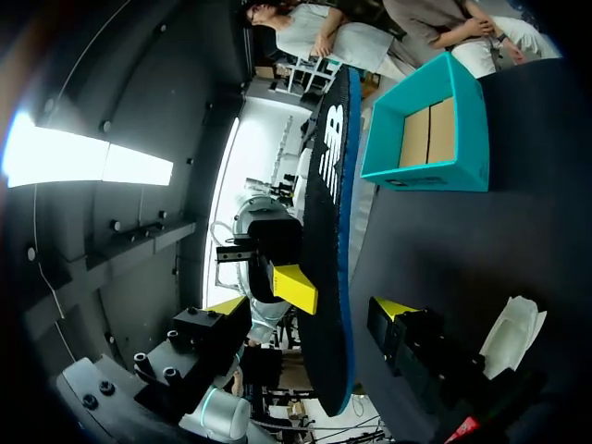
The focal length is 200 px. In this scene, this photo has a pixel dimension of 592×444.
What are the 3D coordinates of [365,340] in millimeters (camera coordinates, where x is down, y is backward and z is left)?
(391, -572, -190)

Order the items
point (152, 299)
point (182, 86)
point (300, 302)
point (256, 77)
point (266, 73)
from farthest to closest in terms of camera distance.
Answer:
1. point (256, 77)
2. point (266, 73)
3. point (152, 299)
4. point (182, 86)
5. point (300, 302)

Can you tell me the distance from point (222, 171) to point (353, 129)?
4872 millimetres

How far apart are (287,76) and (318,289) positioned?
5.043 m

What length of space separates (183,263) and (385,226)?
208.25 inches

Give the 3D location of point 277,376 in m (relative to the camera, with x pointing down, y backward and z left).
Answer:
(1.169, -1.177, 0.264)

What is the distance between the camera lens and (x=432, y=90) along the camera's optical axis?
366 mm

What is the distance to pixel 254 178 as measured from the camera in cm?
442.6

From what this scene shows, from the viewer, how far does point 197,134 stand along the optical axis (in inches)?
147.25

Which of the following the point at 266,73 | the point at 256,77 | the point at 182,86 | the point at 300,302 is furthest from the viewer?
the point at 256,77

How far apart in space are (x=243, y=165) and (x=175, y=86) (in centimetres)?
257.6

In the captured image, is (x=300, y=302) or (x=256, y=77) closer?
(x=300, y=302)

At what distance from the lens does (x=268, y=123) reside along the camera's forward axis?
423.9cm

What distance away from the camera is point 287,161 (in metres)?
3.968

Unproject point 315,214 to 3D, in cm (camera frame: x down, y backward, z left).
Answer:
(-0.8, -11.3, -0.3)

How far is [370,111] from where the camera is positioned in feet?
5.348

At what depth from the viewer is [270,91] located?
13.074 feet

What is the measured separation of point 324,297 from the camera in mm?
105

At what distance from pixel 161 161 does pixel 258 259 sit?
7.186 ft

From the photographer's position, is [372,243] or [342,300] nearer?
[342,300]

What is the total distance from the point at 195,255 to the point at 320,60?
5.298 meters

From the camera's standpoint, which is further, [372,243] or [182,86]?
[182,86]

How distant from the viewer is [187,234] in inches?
152.35
